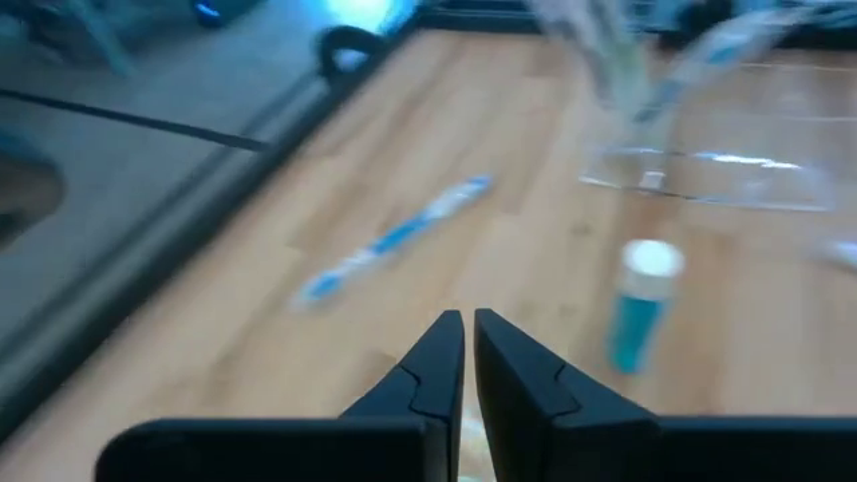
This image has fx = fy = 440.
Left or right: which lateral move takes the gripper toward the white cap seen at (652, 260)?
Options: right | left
right
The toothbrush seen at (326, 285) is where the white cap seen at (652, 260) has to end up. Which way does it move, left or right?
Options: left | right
left
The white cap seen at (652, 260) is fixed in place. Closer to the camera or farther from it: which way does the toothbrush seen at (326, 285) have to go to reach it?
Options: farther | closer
closer
